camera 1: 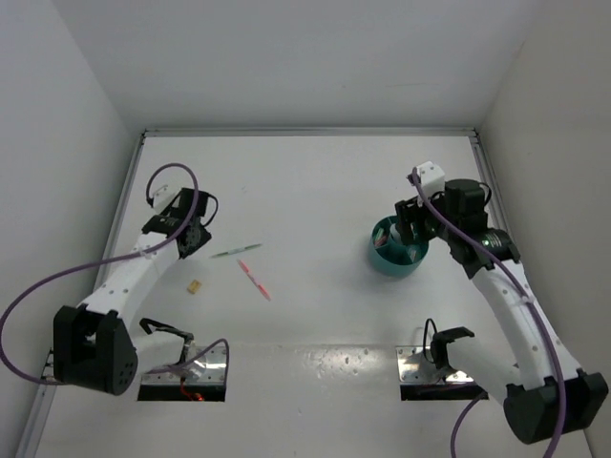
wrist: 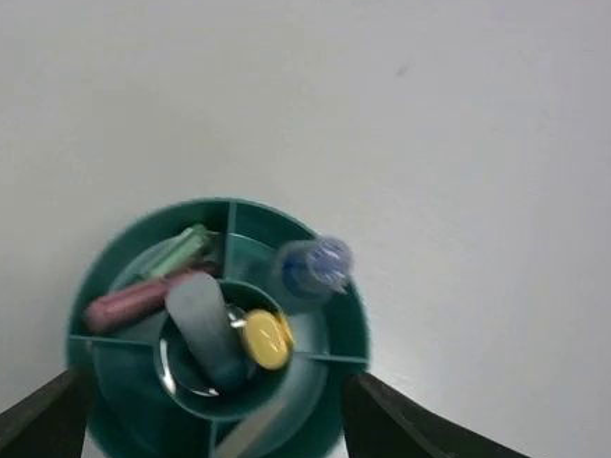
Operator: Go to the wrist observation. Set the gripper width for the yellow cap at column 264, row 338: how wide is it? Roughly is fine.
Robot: 2 centimetres.
